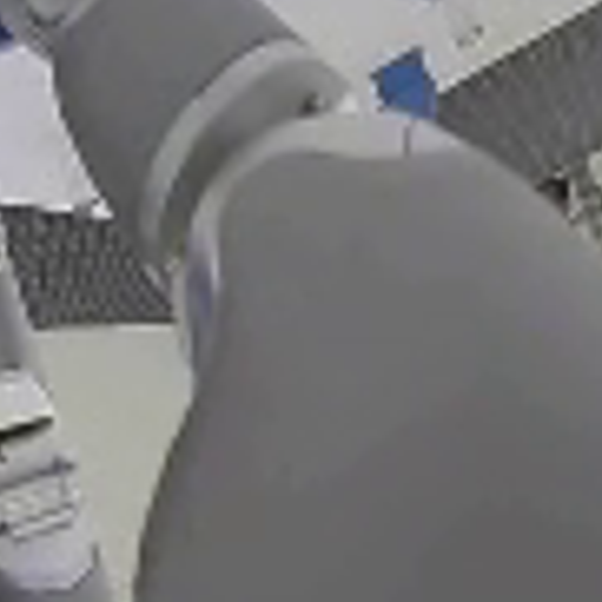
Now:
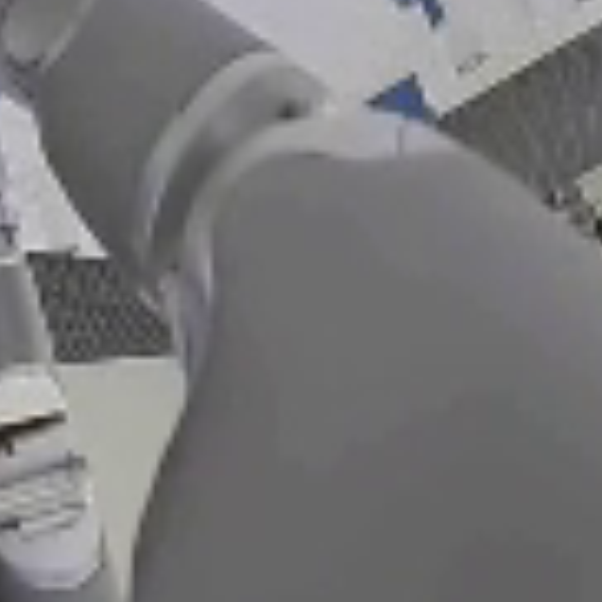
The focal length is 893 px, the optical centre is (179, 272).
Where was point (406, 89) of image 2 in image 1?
[410, 64]
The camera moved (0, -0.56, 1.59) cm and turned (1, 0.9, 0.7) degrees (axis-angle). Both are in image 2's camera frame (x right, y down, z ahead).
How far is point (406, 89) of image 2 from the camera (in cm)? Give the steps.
Match in image 1: (410, 64)
Lens distortion: too large to triangulate
Depth: about 26.9 cm
